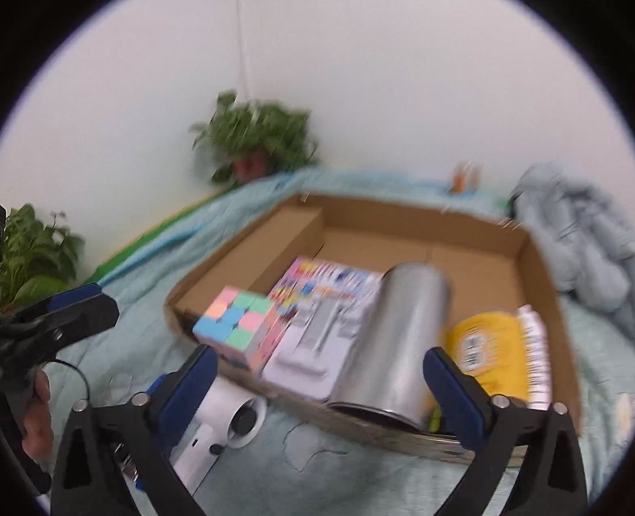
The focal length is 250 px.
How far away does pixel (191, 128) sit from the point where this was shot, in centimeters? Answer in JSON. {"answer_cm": 74.5}
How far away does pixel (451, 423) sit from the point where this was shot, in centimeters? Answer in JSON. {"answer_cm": 6.7}
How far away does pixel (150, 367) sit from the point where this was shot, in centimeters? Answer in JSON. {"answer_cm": 25.1}
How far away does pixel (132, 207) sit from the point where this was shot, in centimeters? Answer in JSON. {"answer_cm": 64.3}
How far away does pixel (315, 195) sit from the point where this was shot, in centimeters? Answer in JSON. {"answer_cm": 48.1}
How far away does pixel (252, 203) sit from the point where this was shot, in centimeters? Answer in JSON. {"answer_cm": 63.2}
